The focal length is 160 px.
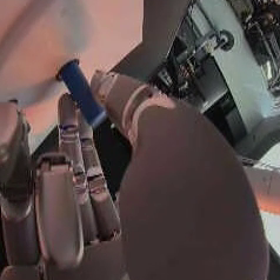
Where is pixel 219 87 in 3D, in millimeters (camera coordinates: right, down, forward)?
(735, -386, 1346)

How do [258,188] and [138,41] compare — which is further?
[258,188]

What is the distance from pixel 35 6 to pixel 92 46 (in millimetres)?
75

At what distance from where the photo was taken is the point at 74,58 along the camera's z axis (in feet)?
0.39

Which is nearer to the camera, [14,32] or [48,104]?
[14,32]

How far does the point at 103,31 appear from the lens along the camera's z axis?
0.398ft

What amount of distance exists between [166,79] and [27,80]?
55.9 cm

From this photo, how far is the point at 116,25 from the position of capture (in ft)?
0.43

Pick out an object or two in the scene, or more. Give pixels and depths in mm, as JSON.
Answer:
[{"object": "blue peg", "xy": [81, 92], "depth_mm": 123}]

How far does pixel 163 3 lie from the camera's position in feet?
0.52

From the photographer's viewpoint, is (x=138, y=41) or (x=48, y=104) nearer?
(x=48, y=104)

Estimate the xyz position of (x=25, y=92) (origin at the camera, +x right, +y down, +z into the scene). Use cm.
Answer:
(-8.1, -2.8, 9.3)

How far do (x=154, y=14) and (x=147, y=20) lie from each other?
11mm

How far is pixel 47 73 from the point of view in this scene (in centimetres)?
10.1

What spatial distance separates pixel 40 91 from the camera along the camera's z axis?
0.11 m

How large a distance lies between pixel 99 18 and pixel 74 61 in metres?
0.03

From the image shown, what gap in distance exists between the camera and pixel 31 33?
0.06m

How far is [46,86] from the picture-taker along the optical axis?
113mm
